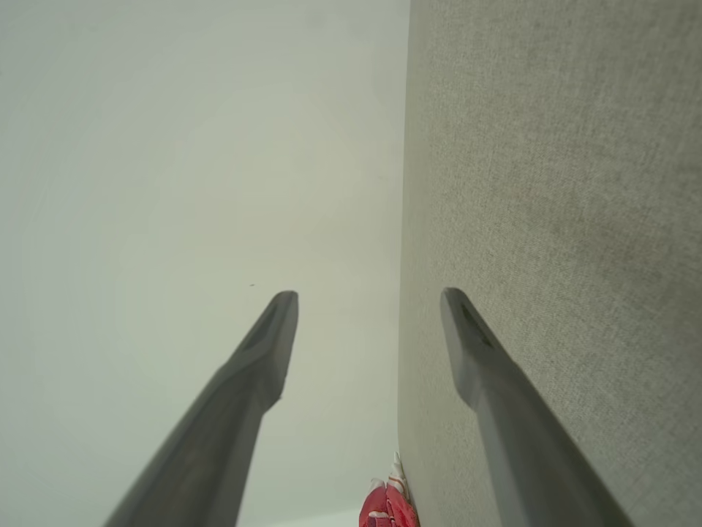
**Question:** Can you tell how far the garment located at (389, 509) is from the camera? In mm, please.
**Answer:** Close to 527 millimeters.

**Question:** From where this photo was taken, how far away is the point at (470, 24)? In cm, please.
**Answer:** It's about 20.4 centimeters away.

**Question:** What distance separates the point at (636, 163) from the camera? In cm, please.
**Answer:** 10.7 centimeters.

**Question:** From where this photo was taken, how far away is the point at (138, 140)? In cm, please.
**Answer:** Close to 57.9 centimeters.

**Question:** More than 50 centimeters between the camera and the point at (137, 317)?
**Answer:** yes

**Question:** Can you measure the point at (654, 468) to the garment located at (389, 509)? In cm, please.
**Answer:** Just about 52.5 centimeters.

